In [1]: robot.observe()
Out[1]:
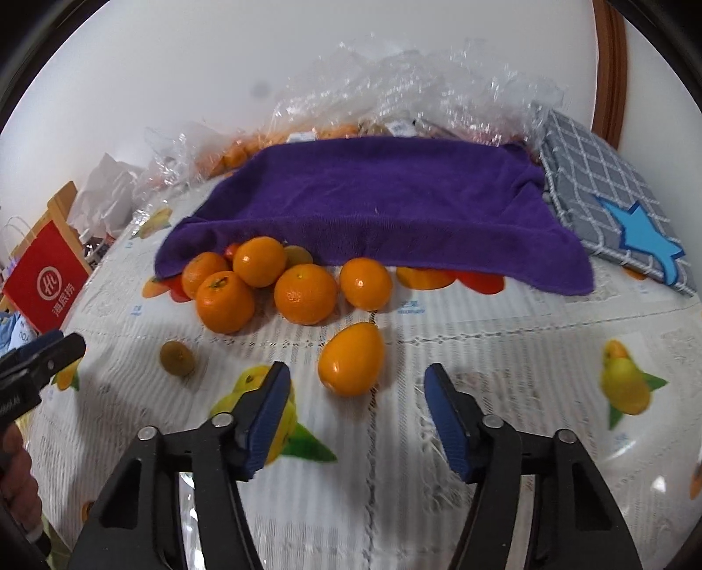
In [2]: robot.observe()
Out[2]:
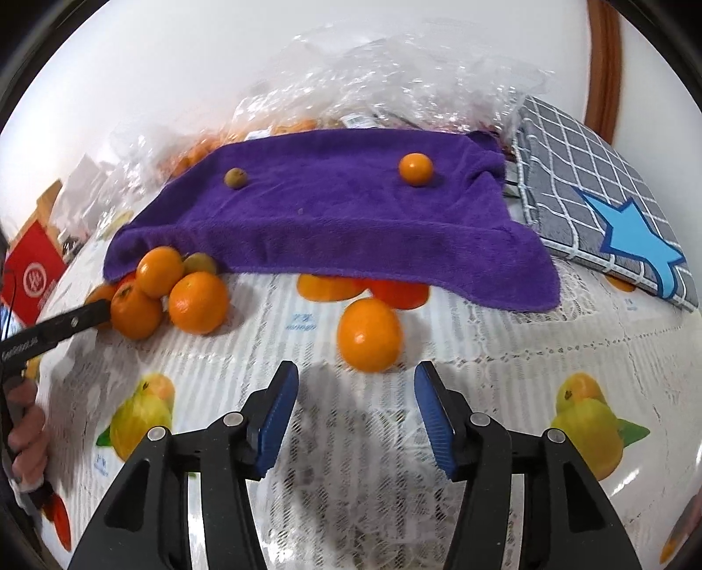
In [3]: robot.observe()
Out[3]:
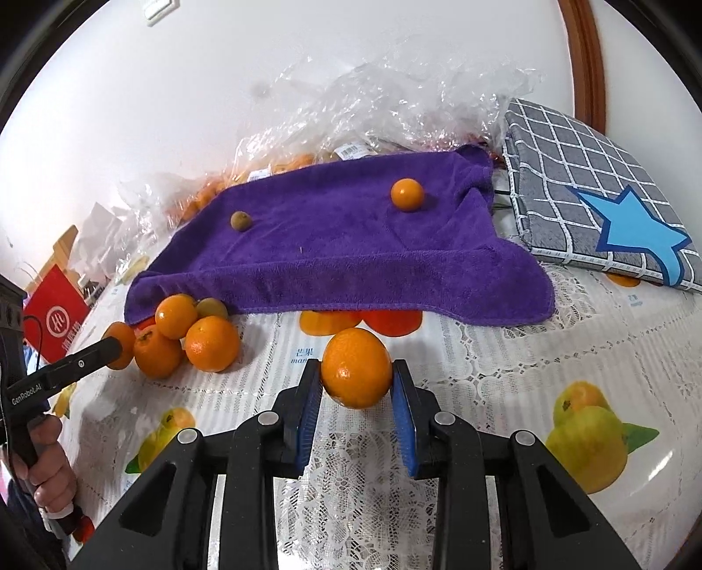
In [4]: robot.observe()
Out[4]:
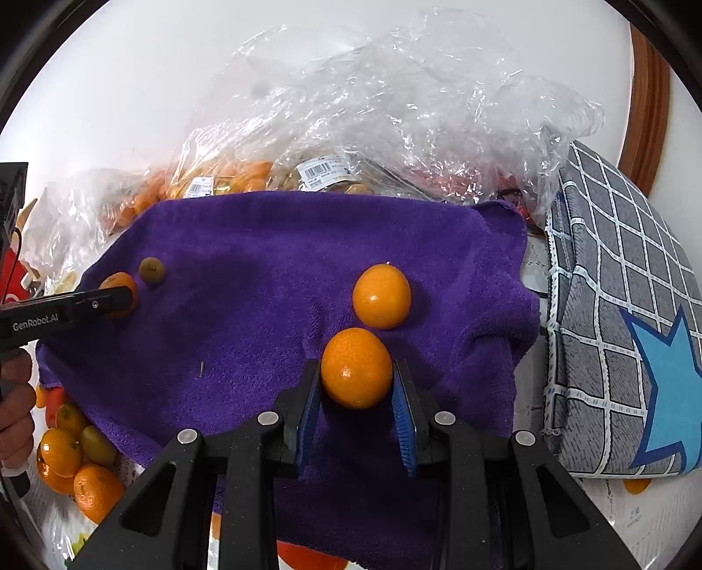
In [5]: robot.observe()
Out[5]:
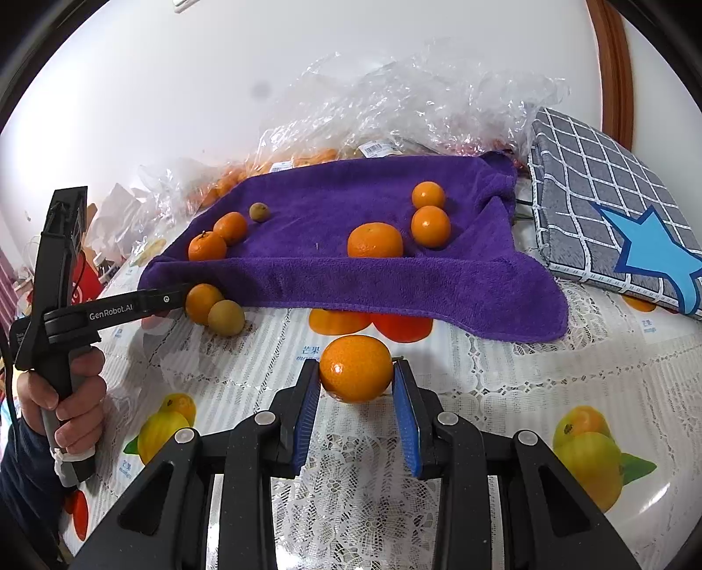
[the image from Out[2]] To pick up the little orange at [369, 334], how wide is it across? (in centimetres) approx. 3 centimeters
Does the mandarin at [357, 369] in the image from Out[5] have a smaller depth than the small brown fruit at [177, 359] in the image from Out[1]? yes
